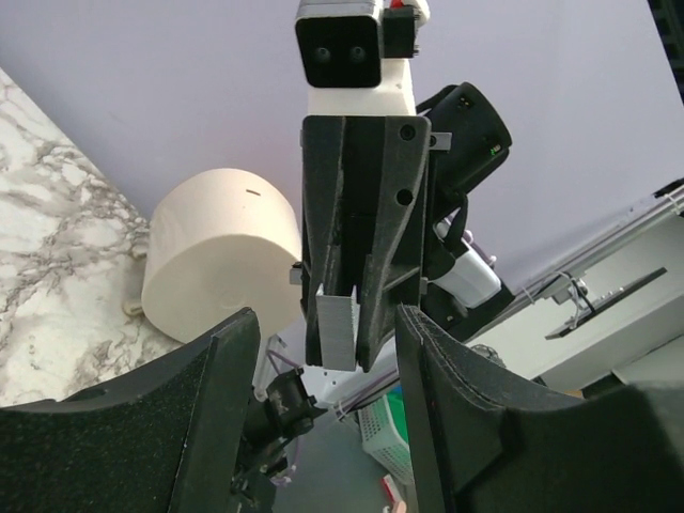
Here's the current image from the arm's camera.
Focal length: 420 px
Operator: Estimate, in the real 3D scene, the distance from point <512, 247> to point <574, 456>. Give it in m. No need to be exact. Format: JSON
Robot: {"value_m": 0.88}
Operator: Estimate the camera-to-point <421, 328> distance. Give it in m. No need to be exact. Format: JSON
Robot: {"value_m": 0.12}
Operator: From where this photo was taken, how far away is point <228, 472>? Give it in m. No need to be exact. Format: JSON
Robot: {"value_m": 0.11}
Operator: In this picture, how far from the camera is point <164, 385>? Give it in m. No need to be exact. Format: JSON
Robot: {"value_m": 0.08}
